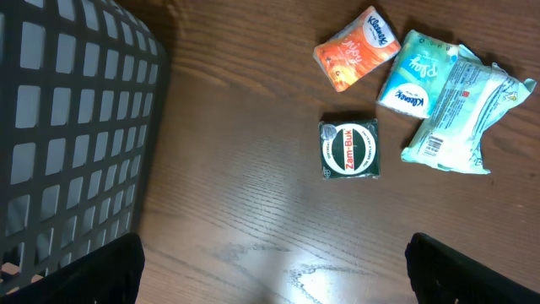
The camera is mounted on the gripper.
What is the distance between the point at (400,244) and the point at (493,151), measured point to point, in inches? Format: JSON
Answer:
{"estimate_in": 5.7}
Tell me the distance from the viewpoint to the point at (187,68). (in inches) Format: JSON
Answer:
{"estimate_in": 13.3}
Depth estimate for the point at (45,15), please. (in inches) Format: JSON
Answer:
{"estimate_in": 6.1}
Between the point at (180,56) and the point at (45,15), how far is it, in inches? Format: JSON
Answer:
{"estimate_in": 7.4}
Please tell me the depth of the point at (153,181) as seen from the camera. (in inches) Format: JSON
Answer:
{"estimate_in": 14.5}
